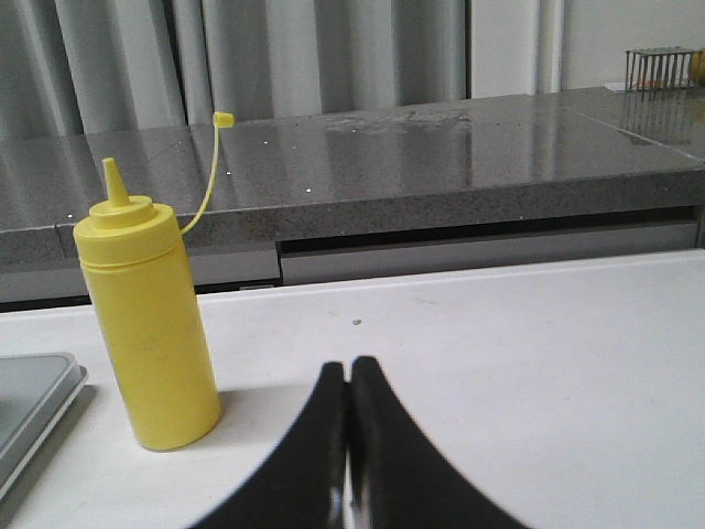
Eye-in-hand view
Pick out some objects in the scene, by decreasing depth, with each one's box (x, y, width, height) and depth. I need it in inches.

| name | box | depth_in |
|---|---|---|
| black wire basket | [625, 46, 76, 45] | 40.2 |
| yellow squeeze bottle | [74, 159, 146, 292] | 13.1 |

